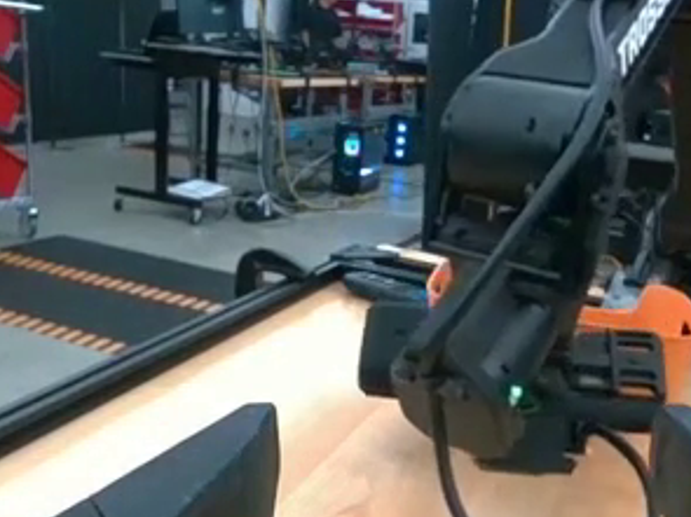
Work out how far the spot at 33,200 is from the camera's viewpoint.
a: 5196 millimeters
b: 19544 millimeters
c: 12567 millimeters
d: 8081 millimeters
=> a
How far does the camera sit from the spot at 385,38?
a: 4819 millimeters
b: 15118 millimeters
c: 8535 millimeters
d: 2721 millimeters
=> a
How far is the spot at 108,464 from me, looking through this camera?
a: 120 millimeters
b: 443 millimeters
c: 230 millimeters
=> b
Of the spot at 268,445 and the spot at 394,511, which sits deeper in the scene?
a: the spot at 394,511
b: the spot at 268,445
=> a
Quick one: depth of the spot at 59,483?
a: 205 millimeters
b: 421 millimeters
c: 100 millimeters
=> b
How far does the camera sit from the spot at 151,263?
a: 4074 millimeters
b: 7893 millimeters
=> a
